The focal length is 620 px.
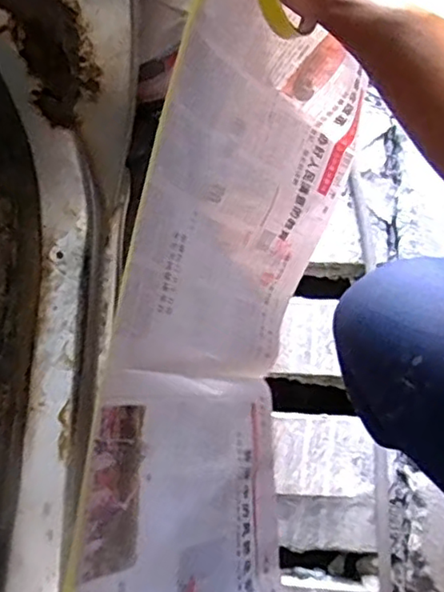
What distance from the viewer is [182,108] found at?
46.4cm

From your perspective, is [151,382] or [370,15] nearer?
[370,15]

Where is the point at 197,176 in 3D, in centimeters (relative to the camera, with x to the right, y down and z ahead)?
(-2.0, -9.8, 50.5)

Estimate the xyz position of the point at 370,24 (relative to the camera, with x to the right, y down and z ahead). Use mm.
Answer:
(97, -178, 394)

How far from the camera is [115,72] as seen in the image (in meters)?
0.41

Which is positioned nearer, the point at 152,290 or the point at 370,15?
the point at 370,15

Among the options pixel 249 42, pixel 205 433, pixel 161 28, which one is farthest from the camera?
pixel 205 433

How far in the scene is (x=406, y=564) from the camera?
31.90 inches

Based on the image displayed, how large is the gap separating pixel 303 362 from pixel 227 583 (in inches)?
13.95

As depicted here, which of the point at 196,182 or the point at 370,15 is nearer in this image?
the point at 370,15

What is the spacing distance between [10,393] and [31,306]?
0.06 m

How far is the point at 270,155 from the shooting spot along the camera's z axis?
56.2 cm

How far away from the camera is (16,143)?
1.426ft

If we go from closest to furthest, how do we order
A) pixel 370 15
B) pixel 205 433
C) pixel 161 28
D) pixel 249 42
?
1. pixel 370 15
2. pixel 161 28
3. pixel 249 42
4. pixel 205 433

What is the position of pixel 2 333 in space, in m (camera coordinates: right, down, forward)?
(-0.151, 0.025, 0.445)

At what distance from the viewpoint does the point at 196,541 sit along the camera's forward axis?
1.763ft

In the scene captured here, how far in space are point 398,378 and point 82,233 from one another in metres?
0.28

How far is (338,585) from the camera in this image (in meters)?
0.81

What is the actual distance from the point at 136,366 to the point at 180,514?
0.440 feet

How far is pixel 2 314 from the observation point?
1.465 ft

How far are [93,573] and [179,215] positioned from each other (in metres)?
0.27

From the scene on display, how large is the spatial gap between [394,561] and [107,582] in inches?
19.34

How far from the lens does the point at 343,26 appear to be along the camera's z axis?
41.0 cm
